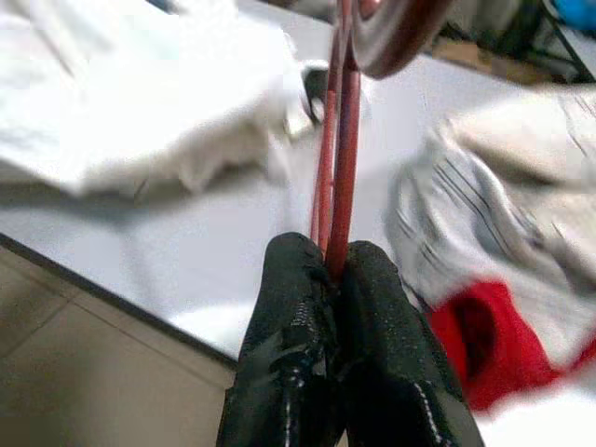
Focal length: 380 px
### Range to the point at 263,309 in inches? Tell me briefly.
Depth: 2.6 inches.

### Could you estimate how far the point at 168,196 is from the camera in inches? Tell me briefly.
About 11.3 inches from the camera.

### Can you tell how far the point at 219,133 is from the camera in inches? Tell me briefly.
I'd estimate 10.1 inches.

### How far is the point at 248,101 beyond the point at 533,362 as seen from the camera in inches? Tell me briefly.
About 2.7 inches further away.

